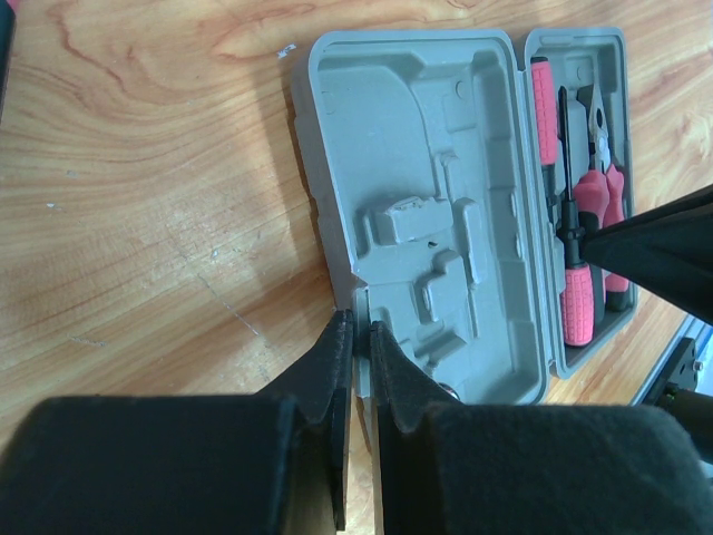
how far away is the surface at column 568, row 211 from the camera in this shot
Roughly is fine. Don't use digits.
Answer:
Ten inches
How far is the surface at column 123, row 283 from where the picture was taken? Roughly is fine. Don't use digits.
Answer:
Five inches
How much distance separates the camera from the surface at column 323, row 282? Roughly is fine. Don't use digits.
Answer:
Seven inches
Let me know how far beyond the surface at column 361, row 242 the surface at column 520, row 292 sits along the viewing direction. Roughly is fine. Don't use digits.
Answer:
Three inches
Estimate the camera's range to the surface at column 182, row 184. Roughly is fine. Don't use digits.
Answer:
Six inches
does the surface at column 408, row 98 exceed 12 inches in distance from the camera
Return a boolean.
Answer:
False
